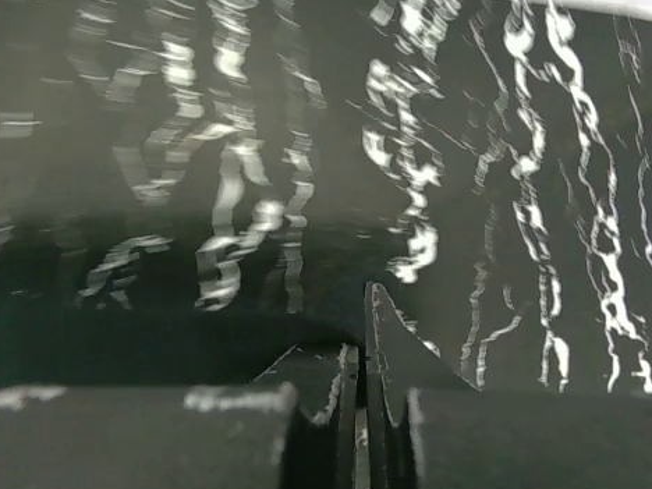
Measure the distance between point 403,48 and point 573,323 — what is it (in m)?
0.235

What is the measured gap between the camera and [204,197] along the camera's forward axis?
35.0cm

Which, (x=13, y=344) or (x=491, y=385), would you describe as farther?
(x=491, y=385)

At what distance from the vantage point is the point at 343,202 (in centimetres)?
36.6

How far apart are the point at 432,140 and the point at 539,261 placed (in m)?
0.117

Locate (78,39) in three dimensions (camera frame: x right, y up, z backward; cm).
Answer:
(-15.7, 13.1, -35.4)

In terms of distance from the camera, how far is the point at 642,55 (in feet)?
1.419

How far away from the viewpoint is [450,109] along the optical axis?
391 mm

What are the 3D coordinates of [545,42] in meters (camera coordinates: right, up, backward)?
(0.175, 0.161, -0.416)

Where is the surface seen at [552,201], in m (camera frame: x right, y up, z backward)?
(0.169, 0.032, -0.393)

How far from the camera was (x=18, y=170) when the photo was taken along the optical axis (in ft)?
1.097

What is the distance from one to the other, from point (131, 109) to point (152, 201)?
2.43 inches

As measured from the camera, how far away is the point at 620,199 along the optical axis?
404 millimetres

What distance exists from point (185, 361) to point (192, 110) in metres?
0.158

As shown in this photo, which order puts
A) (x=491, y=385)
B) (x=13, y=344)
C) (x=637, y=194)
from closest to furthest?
(x=13, y=344) → (x=491, y=385) → (x=637, y=194)

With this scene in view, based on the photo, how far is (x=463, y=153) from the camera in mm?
387

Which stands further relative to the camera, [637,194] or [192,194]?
[637,194]

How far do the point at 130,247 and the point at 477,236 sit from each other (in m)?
0.228

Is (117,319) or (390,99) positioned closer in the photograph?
(117,319)

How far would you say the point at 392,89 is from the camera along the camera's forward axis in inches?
15.18

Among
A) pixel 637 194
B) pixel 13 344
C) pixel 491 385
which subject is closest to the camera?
pixel 13 344

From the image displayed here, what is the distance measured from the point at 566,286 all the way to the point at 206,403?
394mm

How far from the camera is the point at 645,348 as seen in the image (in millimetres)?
387
